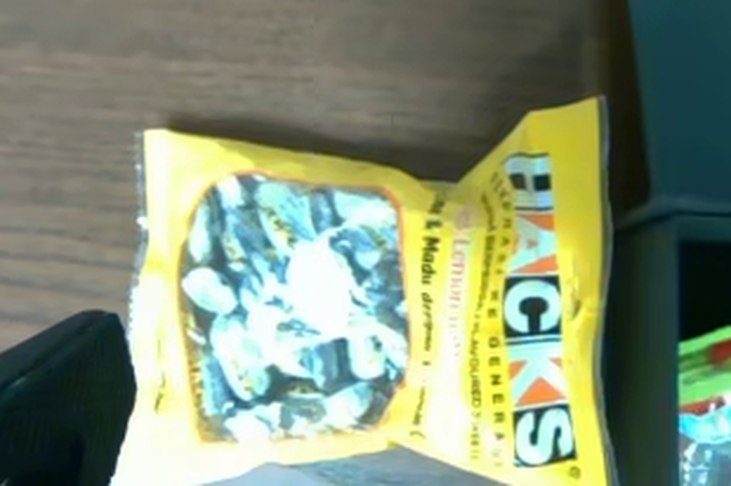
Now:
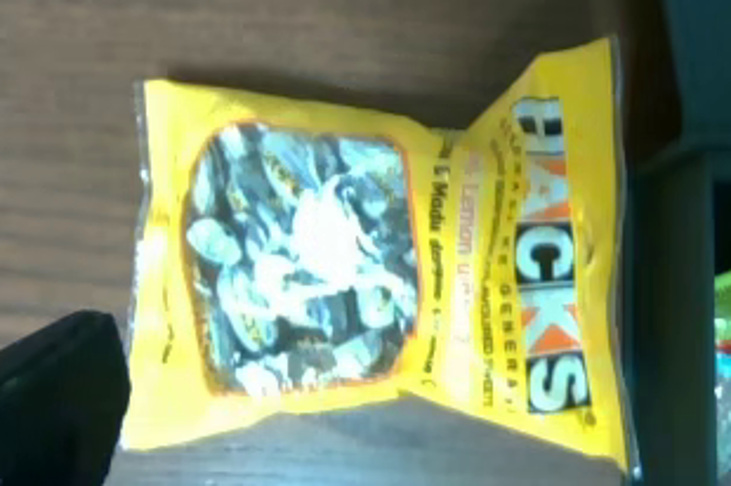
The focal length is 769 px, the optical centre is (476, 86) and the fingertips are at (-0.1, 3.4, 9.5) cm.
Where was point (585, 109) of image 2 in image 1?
[574, 165]
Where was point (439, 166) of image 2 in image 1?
[431, 220]
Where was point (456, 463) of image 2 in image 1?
out of view
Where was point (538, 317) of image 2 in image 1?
[526, 370]
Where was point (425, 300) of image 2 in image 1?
[415, 352]
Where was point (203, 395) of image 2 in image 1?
[195, 442]
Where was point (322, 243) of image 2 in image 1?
[315, 293]
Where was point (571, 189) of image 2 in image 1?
[559, 244]
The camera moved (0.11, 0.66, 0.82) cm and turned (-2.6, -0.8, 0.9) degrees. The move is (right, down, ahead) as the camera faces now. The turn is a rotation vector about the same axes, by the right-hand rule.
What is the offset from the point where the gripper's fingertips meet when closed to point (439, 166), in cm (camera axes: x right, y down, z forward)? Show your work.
In image 1: (431, 220)
Lens distortion: small
Without the rotation = (431, 220) rotated by (2.6, 0.8, -0.9) degrees = (444, 185)
Parallax in y = 185 - 166 = 19 px
Pixels from centre = 185 - 86 = 99 px
Depth = (focal length * move down - pixels from centre * move ahead) / parallax = (769 * 0.66 - 99 * 0.82) / 19 = (507.54 - 81.18) / 19 = 426.36 / 19 = 22.4 cm
Right of the camera = (x - centre x) * depth / focal length = (439 - 476) * 22.4 / 769 = -1.1 cm
Down from the camera = (y - centre y) * depth / focal length = (166 - 86) * 22.4 / 769 = 2.3 cm
From the fingertips = (right, down, depth) - fingertips = (-1.1, 2.3, 22.4) - (-0.1, 3.4, 9.5) = (-1.0, -1.1, 12.9) cm
Between the fingers? no
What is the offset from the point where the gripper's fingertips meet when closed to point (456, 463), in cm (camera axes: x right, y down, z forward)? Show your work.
In image 1: out of view, so can't triangulate
Depth by eye ≈ 24.2 cm
Right of the camera = (x - centre x) * depth / focal length = (456 - 476) * 24.2 / 769 = -0.6 cm
Down from the camera = (y - centre y) * depth / focal length = (463 - 86) * 24.2 / 769 = 11.9 cm
From the fingertips = (right, down, depth) - fingertips = (-0.6, 11.9, 24.2) - (-0.1, 3.4, 9.5) = (-0.5, 8.5, 14.7) cm
Between the fingers? no
